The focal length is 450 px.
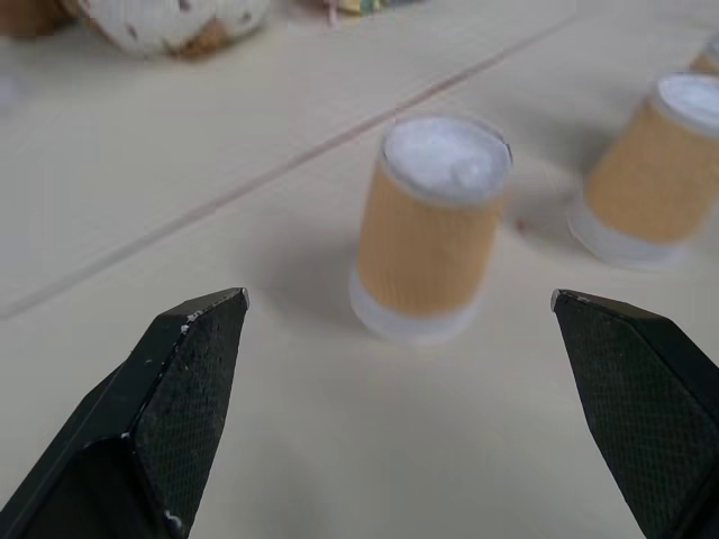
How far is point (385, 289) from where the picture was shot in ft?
0.614

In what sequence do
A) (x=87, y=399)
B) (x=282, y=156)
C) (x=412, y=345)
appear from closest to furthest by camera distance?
(x=87, y=399)
(x=412, y=345)
(x=282, y=156)

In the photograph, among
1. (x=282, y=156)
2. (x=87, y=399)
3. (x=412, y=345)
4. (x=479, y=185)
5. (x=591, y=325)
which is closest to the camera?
(x=87, y=399)

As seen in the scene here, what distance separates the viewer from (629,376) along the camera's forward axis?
0.074 m

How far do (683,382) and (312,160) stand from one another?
25.5 cm

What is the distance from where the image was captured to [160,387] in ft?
0.205

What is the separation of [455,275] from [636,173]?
0.393ft

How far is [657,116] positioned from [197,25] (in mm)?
319

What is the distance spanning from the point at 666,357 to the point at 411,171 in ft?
0.371

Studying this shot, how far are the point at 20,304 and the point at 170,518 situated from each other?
205 mm

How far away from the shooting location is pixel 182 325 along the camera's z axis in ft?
0.238

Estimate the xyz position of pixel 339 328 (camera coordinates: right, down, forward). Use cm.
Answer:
(-0.9, 2.8, 21.5)

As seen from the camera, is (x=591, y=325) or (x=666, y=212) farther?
(x=666, y=212)

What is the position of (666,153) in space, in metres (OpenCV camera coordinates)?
(0.148, -0.057, 0.210)

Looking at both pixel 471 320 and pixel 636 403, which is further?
pixel 471 320

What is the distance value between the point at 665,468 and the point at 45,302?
0.251 m

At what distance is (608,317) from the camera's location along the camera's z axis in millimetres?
81

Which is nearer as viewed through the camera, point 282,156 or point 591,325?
point 591,325

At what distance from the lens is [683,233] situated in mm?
236

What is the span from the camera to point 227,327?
0.297 feet

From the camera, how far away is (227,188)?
270mm

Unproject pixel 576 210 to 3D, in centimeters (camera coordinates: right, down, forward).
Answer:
(12.8, -3.6, 26.0)

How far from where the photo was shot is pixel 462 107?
1.113 feet
